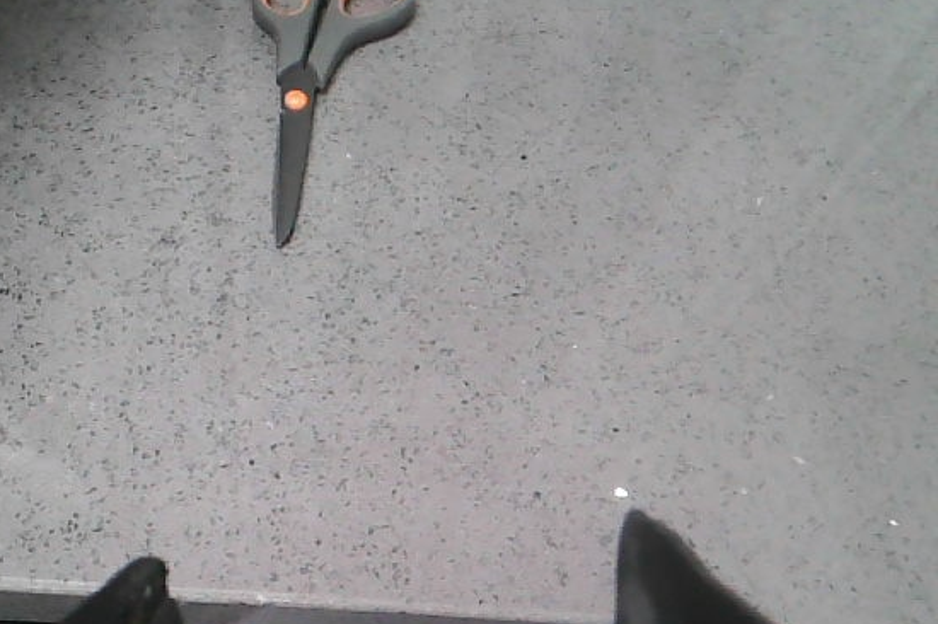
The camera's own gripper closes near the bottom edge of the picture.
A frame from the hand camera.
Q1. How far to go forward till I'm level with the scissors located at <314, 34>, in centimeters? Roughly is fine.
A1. 35 cm more.

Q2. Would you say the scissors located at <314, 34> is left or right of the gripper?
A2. Left!

